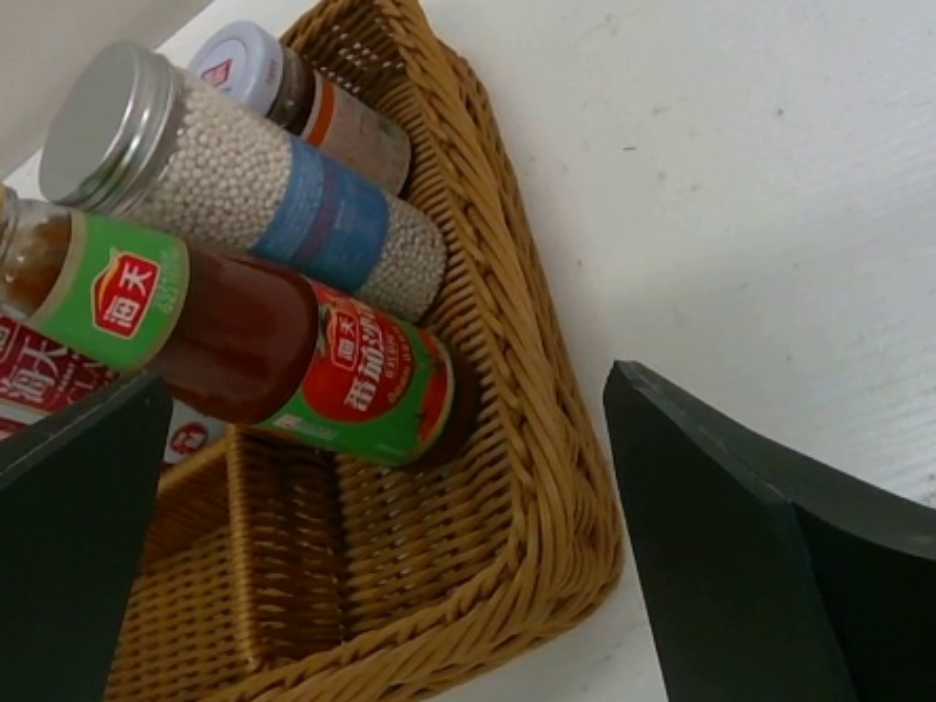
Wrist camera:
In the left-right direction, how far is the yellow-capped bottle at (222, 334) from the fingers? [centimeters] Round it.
5 cm left
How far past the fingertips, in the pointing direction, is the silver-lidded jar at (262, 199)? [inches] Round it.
5 in
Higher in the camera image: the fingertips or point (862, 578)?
the fingertips
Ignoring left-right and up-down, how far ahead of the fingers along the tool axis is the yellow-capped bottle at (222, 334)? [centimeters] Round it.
6 cm
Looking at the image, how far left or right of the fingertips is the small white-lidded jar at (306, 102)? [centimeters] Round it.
4 cm left
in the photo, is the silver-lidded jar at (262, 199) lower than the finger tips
no
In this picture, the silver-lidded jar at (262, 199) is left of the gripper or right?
left
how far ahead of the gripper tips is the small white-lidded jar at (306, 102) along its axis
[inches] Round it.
7 in
